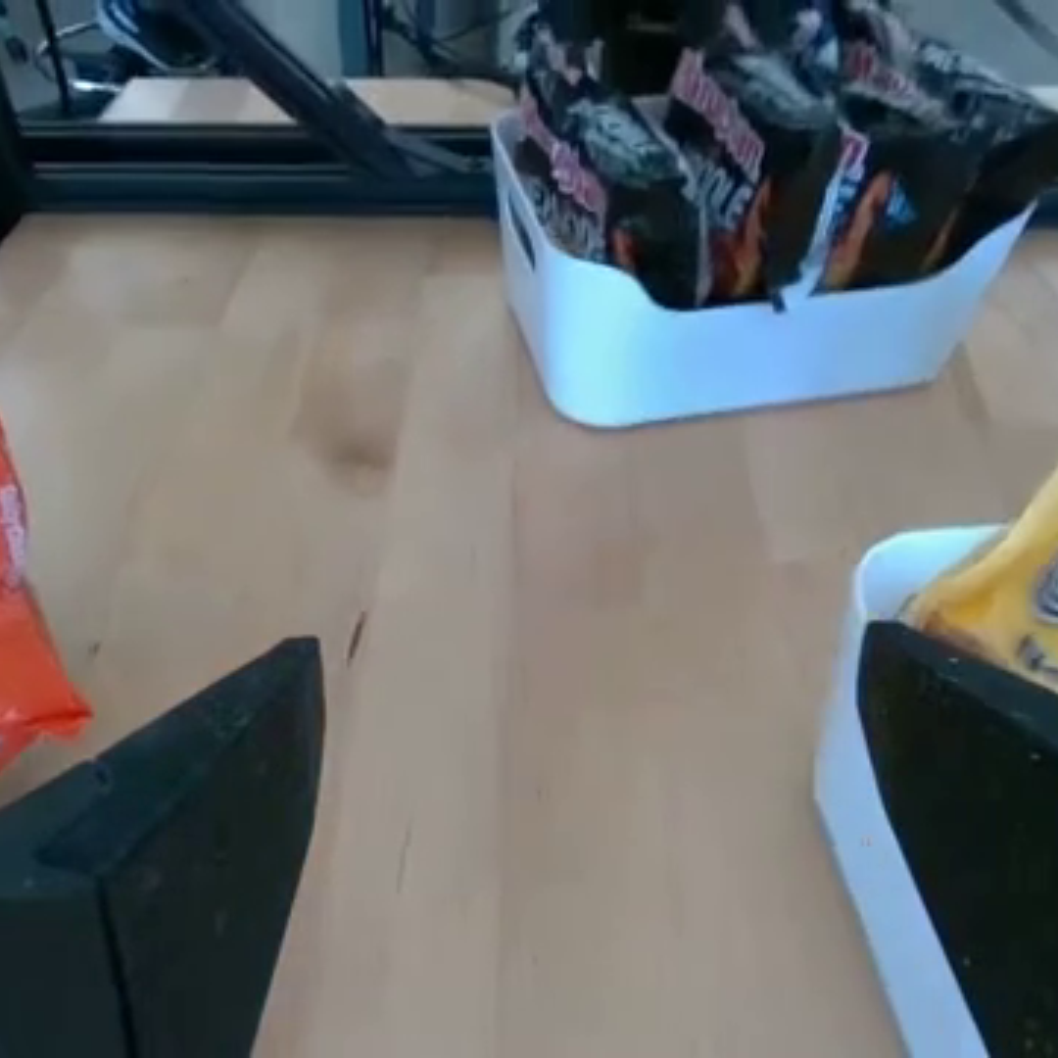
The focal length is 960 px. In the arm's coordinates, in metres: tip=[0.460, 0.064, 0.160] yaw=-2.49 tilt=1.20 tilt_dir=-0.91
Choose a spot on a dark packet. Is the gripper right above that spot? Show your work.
Dark packet: at (603, 174)
Going straight down, the gripper lands: below the image
Offset right in the image: about 0.028 m
Offset up in the image: about 0.263 m
Image right, in the arm's axes = (cos(yaw), sin(yaw)) = (cos(-2.49), sin(-2.49)) = (-0.795, -0.606)
Image up, in the arm's axes = (-sin(yaw), cos(yaw)) = (0.606, -0.795)
Move = offset right * image right + offset up * image up = 0.028 * (-0.795, -0.606) + 0.263 * (0.606, -0.795) = (0.137, -0.226) m
New position = tip + move = (0.460, 0.064) + (0.137, -0.226) = (0.597, -0.162) m
Length of the move = sqrt(0.137^2 + (-0.226)^2) = 0.264 m
Lined up (within 0.02 m)? 0.264 >= 0.02, so no
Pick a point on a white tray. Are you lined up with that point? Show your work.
White tray: at (645, 362)
Going straight down, the gripper lands: below the image
Offset right in the image: about 0.046 m
Offset up in the image: about 0.244 m
Image right, in the arm's axes = (cos(yaw), sin(yaw)) = (cos(-2.49), sin(-2.49)) = (-0.795, -0.606)
Image up, in the arm's axes = (-sin(yaw), cos(yaw)) = (0.606, -0.795)
Move = offset right * image right + offset up * image up = 0.046 * (-0.795, -0.606) + 0.244 * (0.606, -0.795) = (0.111, -0.222) m
New position = tip + move = (0.460, 0.064) + (0.111, -0.222) = (0.571, -0.158) m
Length of the move = sqrt(0.111^2 + (-0.222)^2) = 0.248 m
Lined up (within 0.02 m)? 0.248 >= 0.02, so no
